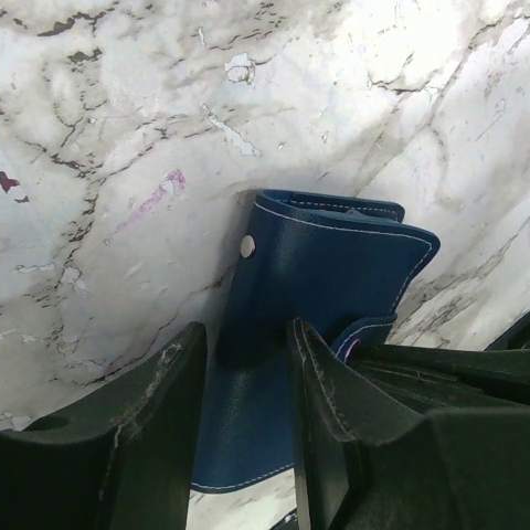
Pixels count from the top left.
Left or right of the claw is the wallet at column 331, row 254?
right

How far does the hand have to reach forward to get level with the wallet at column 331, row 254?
0.6 in

